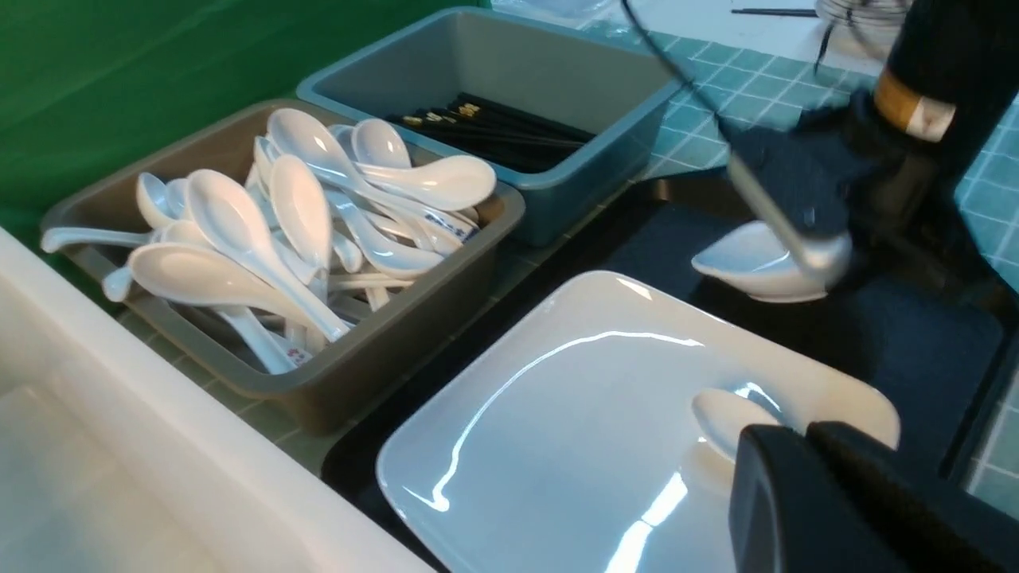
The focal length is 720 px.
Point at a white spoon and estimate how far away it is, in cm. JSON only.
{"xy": [728, 413], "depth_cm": 43.6}
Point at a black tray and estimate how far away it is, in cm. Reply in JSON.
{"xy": [915, 350], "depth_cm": 47.3}
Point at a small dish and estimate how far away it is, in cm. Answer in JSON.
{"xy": [745, 267], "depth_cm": 47.5}
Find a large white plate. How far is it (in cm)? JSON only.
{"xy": [573, 430], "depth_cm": 44.3}
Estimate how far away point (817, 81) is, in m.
0.753
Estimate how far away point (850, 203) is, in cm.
36.7
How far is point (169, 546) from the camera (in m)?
0.416
